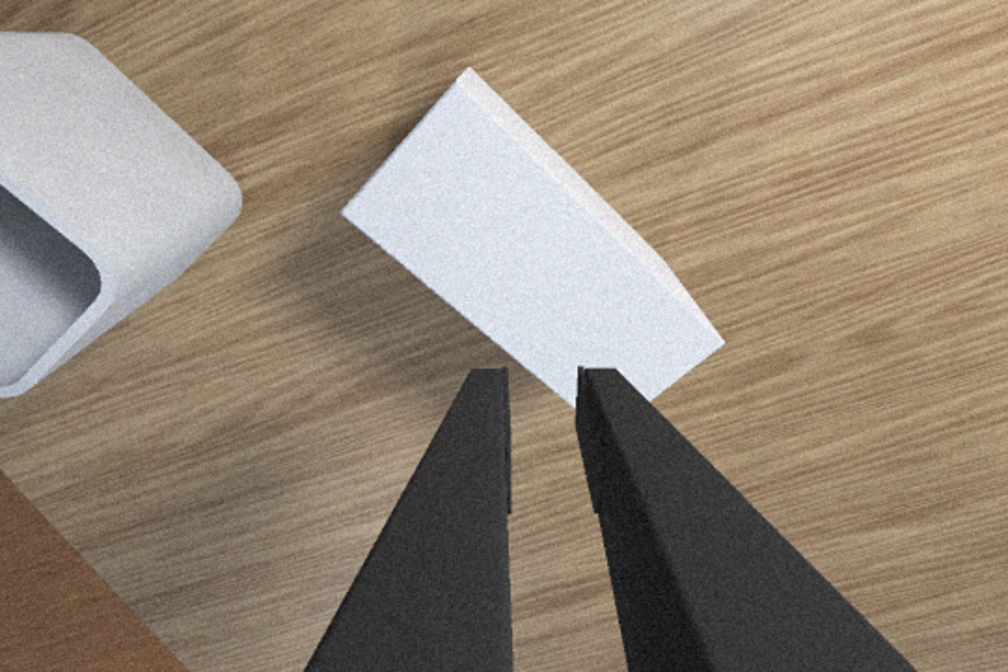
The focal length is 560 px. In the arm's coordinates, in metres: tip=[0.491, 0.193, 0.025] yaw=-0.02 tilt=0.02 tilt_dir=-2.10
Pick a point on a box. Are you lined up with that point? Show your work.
Box: at (528, 248)
Going straight down, the gripper lands at: (527, 284)
Offset right in the picture ≈ 0.000 m
Offset up in the picture ≈ 0.012 m
Picture right, in the arm's axes = (cos(yaw), sin(yaw)) = (cos(-0.02), sin(-0.02)) = (1.000, -0.020)
Picture up, in the arm's axes = (-sin(yaw), cos(yaw)) = (0.020, 1.000)
Move = offset right × picture right + offset up × picture up = 0.000 × (1.000, -0.020) + 0.012 × (0.020, 1.000) = (0.000, 0.012) m
Target = tip + move = (0.491, 0.193) + (0.000, 0.012) = (0.491, 0.205) m
Distance to move = √(0.000² + 0.012²) = 0.012 m
Lined up (within 0.02 m)? 0.012 < 0.02, so yes
